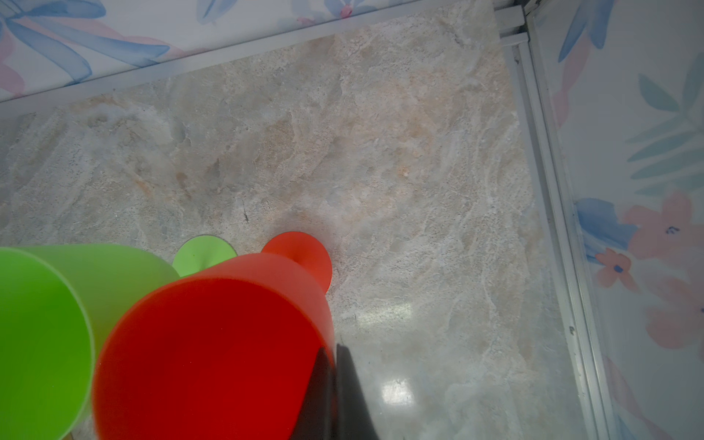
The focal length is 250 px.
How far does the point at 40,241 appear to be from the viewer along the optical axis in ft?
0.884

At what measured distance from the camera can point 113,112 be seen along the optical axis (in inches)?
10.56

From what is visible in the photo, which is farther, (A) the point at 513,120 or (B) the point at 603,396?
(B) the point at 603,396

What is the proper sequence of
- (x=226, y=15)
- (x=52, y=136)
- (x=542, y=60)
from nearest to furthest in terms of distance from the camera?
(x=226, y=15) → (x=52, y=136) → (x=542, y=60)

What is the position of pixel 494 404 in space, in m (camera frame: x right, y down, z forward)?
(0.174, 0.186, 0.265)

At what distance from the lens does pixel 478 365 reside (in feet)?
0.868

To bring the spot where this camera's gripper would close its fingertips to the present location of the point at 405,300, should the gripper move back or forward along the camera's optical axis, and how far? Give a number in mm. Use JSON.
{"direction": "forward", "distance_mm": 171}

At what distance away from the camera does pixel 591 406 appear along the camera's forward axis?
0.291 meters

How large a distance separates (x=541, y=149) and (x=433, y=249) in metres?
0.170

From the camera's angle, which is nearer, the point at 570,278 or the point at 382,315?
the point at 382,315

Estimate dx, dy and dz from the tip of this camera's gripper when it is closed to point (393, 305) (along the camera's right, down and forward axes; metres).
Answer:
(0.066, 0.036, 0.171)

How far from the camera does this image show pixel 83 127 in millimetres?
269

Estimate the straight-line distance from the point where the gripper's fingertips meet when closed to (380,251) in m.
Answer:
0.180

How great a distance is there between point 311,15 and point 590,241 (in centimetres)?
41.3

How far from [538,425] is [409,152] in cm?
30.8

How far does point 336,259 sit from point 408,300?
0.089 m

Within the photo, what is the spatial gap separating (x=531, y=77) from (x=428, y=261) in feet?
0.776

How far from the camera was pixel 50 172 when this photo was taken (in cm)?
26.9

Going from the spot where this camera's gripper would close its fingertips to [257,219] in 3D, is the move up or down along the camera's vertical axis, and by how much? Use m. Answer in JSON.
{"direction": "up", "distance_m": 0.052}

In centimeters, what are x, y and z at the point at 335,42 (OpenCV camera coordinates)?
(0.3, -18.0, 26.6)

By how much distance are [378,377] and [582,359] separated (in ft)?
0.794

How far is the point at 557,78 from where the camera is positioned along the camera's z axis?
298mm

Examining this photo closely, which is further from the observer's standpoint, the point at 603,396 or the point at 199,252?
the point at 603,396

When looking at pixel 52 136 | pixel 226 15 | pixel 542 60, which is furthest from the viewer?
pixel 542 60

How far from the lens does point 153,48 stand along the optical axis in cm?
26.6

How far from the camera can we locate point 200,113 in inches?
10.53

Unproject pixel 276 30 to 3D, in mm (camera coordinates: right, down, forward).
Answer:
(-62, -198, 275)
